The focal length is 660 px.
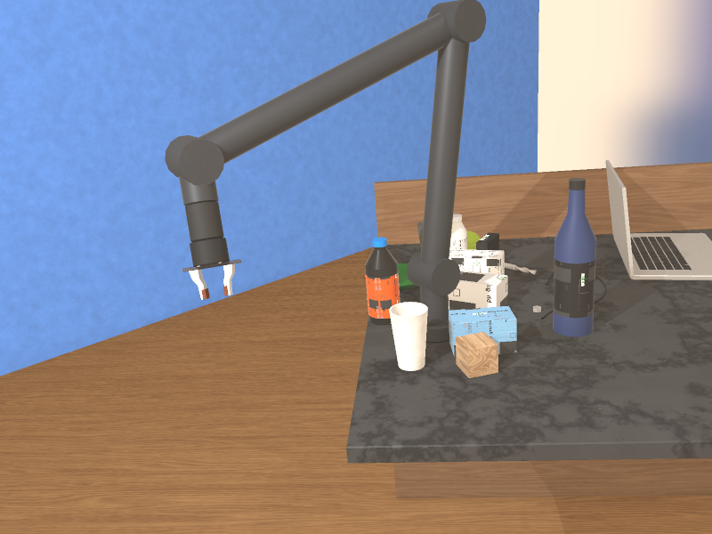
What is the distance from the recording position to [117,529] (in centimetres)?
226.1

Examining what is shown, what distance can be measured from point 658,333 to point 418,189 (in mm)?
860

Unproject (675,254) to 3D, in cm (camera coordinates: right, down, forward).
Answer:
(79.4, -3.2, 163.1)

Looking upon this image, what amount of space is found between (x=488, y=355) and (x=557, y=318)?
0.725 feet

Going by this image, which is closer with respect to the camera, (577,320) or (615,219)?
(577,320)

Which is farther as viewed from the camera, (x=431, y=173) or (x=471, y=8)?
(x=431, y=173)

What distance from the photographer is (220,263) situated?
1.056 m

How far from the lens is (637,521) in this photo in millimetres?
2099

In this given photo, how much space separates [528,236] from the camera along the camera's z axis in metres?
1.951

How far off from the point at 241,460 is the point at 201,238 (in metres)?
1.760

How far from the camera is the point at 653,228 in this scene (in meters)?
1.911

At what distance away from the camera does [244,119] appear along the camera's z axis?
1056 millimetres

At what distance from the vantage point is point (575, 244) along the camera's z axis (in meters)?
1.211

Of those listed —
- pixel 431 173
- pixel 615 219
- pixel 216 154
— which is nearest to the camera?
pixel 216 154

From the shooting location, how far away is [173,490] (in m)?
2.437

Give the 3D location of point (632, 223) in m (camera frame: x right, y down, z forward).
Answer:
(0.806, -0.126, 1.913)

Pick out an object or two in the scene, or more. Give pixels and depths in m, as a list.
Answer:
- laptop (656, 247): 1.686 m
- bottle (381, 282): 1.360 m
- box (479, 291): 1.387 m

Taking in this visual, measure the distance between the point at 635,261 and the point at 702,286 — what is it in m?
0.182
